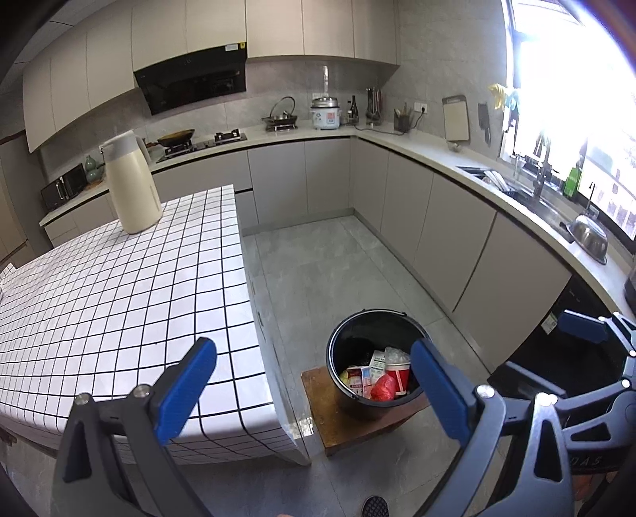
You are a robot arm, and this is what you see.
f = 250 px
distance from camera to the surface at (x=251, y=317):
0.306 metres
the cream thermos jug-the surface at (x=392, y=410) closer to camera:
the cream thermos jug
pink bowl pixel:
no pink bowl in view
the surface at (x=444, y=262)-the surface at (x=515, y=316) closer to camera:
the surface at (x=515, y=316)
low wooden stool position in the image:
(x=318, y=394)
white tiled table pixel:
(x=119, y=298)
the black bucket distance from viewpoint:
0.574 metres
